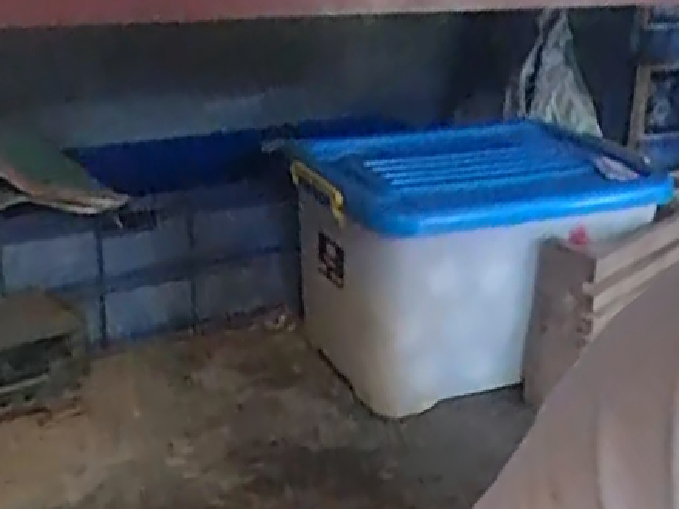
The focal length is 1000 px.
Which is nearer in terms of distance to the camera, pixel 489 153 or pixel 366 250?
pixel 366 250

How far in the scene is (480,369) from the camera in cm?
153.8

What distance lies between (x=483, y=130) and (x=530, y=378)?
454 millimetres

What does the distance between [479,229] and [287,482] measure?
456 mm

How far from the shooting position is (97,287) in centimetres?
161.1

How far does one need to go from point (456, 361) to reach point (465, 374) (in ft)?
0.096

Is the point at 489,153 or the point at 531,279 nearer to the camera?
the point at 531,279

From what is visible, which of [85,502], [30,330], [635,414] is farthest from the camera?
[30,330]

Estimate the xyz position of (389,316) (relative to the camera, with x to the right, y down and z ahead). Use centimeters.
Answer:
(7.5, 9.4, 150.6)

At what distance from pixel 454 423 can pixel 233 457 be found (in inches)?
13.30

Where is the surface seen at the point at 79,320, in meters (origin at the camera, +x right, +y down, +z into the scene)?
(-0.406, 0.102, 1.567)

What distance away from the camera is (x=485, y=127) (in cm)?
175.5

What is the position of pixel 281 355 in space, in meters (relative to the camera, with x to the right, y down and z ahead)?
(-0.095, 0.166, 1.650)

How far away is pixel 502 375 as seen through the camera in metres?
1.556

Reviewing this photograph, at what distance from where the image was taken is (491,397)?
1544 mm

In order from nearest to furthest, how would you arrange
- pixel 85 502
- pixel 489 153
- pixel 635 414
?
pixel 635 414 < pixel 85 502 < pixel 489 153

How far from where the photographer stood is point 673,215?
1584mm

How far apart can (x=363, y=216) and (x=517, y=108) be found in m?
0.491

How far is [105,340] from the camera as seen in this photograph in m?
1.595

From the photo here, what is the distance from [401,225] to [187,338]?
0.467m

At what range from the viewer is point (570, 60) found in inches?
70.68

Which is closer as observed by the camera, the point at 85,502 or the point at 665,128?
the point at 85,502

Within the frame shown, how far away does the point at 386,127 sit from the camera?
2.393 metres
